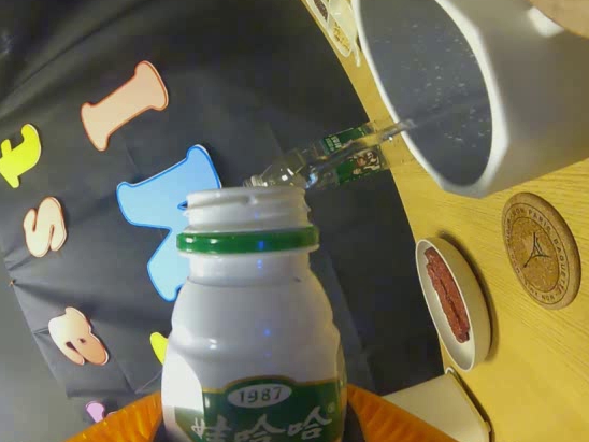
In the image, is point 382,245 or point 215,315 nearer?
point 215,315

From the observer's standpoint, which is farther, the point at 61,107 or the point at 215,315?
the point at 61,107

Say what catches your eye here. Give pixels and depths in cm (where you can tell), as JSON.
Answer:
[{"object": "bottle", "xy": [255, 362], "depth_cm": 8.1}, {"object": "matt white cup", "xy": [523, 79]}]

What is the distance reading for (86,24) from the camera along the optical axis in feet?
2.393

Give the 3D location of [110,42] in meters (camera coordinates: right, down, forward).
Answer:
(-0.505, -0.601, 0.784)

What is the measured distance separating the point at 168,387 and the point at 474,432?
446 millimetres

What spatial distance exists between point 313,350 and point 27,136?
129.1 centimetres

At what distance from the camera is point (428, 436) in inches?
3.30

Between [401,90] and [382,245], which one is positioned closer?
[401,90]

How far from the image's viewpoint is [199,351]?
0.084 metres

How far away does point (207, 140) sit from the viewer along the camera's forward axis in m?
0.811

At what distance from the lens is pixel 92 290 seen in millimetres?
923

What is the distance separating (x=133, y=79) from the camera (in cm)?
82.8

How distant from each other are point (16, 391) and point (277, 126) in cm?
164.7

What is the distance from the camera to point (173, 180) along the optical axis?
0.839m

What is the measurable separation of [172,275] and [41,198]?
1.891 feet

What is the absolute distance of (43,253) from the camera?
37.69 inches

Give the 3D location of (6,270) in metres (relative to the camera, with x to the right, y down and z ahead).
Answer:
(-1.101, 0.195, 1.014)
